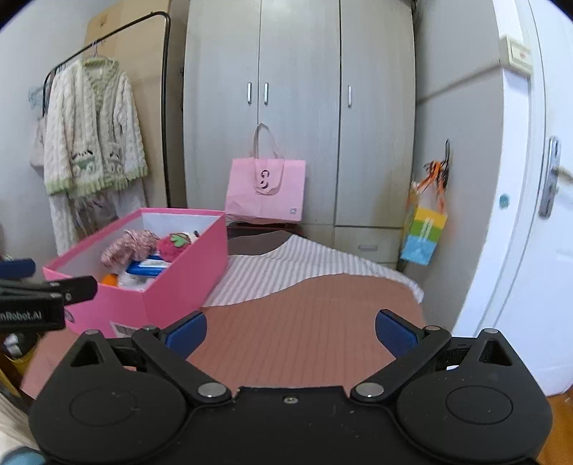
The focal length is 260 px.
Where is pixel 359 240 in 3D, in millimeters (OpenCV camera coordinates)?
(335, -61, 1256)

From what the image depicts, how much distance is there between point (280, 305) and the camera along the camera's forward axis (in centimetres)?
41.8

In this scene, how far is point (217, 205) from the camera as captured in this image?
3.964 ft

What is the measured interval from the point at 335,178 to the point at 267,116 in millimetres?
406

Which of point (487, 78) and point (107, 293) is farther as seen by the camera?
point (487, 78)

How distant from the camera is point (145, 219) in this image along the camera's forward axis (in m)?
0.516

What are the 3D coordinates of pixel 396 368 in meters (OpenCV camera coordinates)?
(0.028, 0.031, 0.062)

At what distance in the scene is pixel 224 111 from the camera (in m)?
1.028

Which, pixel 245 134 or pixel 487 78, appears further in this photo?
pixel 245 134

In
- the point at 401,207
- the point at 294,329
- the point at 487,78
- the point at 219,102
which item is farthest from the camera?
the point at 401,207

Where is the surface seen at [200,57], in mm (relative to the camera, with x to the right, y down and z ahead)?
(-403, -879, 916)

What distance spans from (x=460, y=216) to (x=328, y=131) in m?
0.651

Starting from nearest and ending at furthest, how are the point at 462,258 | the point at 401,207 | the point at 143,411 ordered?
the point at 143,411, the point at 462,258, the point at 401,207

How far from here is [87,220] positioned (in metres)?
1.357

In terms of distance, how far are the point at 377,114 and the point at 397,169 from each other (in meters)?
0.264

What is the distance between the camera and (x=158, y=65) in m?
1.002

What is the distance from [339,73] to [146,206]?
118.7 centimetres

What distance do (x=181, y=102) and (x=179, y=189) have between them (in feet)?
1.630

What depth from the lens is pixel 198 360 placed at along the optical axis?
11.79 inches

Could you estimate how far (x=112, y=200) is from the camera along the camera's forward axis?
1266 millimetres

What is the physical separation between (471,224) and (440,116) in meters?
0.484

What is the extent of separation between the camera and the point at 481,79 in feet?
1.544

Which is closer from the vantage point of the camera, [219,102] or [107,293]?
[107,293]
